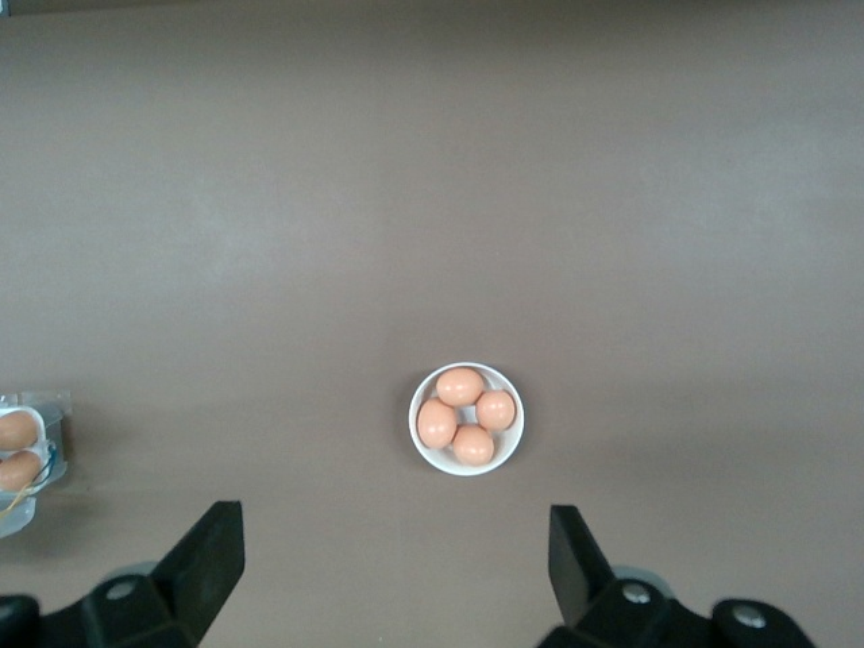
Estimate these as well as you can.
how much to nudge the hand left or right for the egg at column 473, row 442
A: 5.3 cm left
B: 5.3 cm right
B

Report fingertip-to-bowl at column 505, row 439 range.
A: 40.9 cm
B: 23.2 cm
A

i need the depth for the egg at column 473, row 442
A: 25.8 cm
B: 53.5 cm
B

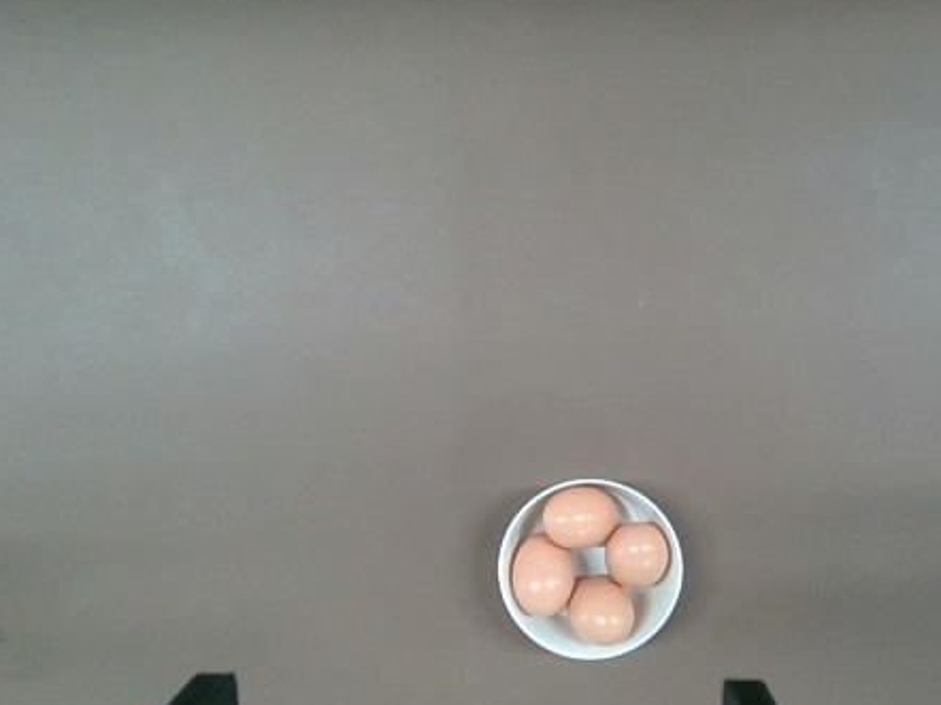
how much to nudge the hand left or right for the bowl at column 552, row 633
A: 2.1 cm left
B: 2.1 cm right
B

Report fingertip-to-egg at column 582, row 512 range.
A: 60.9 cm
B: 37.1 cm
B

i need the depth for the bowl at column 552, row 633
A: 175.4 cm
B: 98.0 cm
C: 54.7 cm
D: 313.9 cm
C

